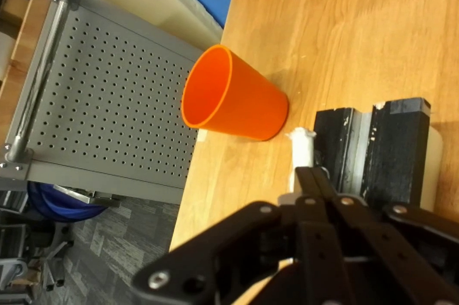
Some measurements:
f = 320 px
Prompt: Work out how long the orange cup at (243, 96) is. Roughly is fine.
Response: 104 millimeters end to end.

Prompt: how wide would u say the orange cup at (243, 96) is
Roughly is fine.
Response: I'd put it at 68 millimeters.

Prompt: Estimate the camera's range to the bar at (396, 154). Roughly is fine.
Response: It's 161 millimeters away.

Prompt: Quick check: how far is the bar at (396, 154) from the orange cup at (243, 96)? Roughly is fine.
Response: It's about 142 millimeters.

Prompt: How far back from the lens is the orange cup at (243, 96)? Roughly is fine.
Response: It's 267 millimeters away.

